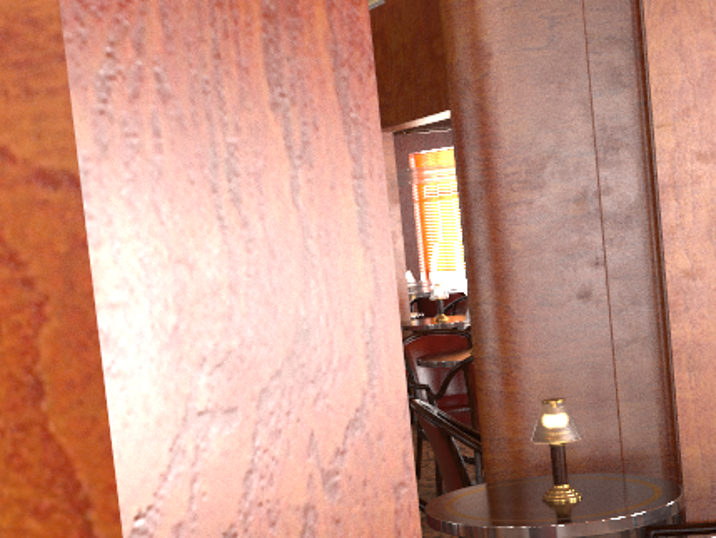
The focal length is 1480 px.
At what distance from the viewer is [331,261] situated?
98cm

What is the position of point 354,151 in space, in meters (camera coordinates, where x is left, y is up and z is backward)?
(0.00, 0.08, -1.02)

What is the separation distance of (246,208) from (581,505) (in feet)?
9.44

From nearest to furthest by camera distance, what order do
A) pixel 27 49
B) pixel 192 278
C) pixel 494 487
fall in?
pixel 27 49, pixel 192 278, pixel 494 487

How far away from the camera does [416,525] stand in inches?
41.8

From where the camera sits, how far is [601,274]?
4.35 meters

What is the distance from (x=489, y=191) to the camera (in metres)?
4.41

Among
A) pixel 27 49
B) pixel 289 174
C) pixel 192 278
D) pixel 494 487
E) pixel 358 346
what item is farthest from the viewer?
pixel 494 487

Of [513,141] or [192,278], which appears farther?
[513,141]

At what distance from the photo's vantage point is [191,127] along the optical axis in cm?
85

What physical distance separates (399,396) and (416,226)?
9730 mm

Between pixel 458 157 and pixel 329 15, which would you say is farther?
pixel 458 157

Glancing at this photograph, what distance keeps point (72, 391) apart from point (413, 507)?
1.17 ft

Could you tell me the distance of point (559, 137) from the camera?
14.3 ft

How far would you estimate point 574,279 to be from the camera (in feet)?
14.3

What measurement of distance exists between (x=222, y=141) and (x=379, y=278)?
0.67 feet

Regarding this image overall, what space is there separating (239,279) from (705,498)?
331 centimetres

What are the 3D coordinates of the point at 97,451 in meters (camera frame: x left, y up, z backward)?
(0.14, -0.10, -0.77)

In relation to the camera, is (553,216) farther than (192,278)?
Yes

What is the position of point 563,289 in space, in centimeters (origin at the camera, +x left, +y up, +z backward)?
(-59, -6, -437)

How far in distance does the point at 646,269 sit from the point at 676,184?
414 millimetres

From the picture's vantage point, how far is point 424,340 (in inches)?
327

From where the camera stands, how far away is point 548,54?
4.34m
